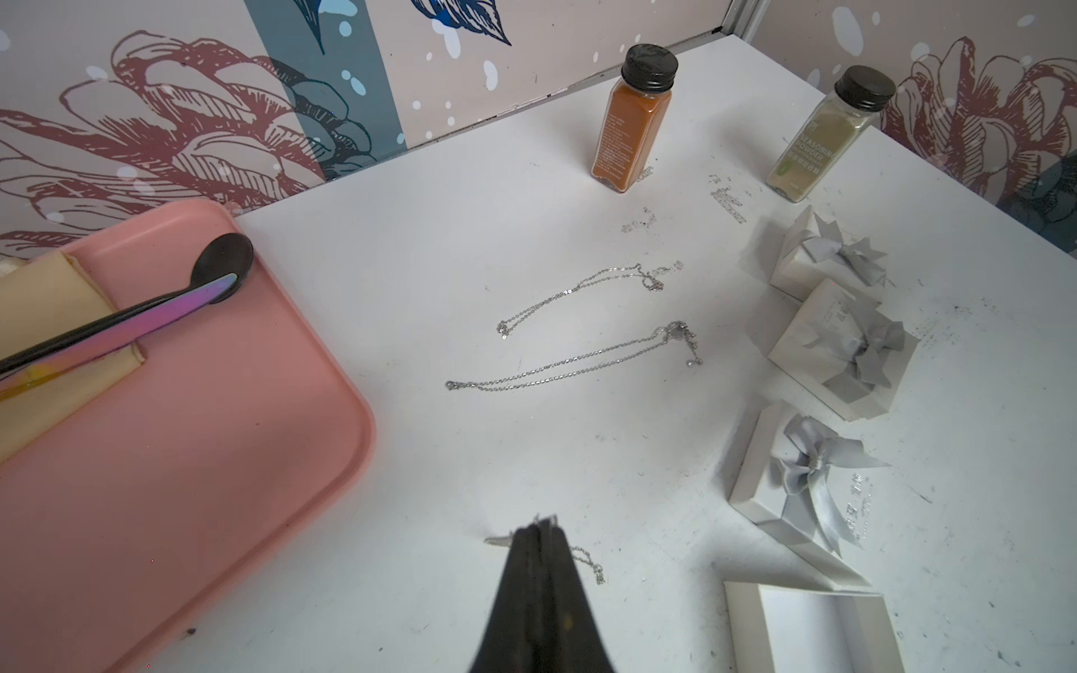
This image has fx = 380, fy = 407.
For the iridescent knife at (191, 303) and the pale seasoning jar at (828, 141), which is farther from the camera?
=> The pale seasoning jar.
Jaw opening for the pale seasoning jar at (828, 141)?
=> About 0.04m.
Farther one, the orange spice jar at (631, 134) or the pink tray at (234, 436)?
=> The orange spice jar.
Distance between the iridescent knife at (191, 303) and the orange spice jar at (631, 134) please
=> About 0.36m.
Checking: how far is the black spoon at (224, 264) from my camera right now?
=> About 0.27m.
